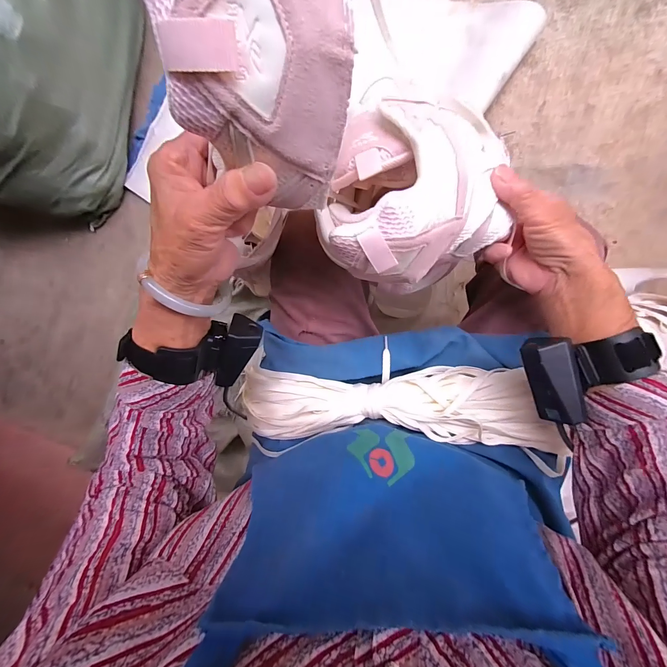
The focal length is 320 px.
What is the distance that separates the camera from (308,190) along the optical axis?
0.185 meters

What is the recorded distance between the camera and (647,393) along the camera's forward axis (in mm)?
234

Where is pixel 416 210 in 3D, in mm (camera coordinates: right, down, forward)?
(53, -79, 204)

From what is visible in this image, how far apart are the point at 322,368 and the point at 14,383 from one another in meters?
1.261

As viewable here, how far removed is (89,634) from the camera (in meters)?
0.163

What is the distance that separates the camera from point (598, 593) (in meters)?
0.202

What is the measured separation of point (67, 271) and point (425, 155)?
1.158m

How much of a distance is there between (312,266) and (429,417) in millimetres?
201

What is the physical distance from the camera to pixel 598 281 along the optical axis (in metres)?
0.248

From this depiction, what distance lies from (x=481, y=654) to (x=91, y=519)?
26.2cm

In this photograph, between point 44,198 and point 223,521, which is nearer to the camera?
point 223,521

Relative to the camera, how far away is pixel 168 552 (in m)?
0.208

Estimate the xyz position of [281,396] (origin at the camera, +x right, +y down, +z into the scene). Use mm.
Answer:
(-62, 75, 378)

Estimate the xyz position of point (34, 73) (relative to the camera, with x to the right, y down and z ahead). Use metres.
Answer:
(-0.606, -0.527, 0.647)

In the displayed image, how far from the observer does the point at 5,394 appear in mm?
1070

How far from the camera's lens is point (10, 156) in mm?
693

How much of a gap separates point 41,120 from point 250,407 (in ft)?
2.702

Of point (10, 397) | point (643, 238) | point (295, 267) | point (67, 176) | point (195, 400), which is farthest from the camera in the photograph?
point (10, 397)

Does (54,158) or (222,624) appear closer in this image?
(222,624)

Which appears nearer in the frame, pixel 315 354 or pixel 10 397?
pixel 315 354

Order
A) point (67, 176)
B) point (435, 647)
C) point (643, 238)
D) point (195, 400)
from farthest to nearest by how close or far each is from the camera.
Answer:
point (67, 176) → point (643, 238) → point (195, 400) → point (435, 647)

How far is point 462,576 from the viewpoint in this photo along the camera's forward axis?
0.200m

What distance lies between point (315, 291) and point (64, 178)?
2.814 ft
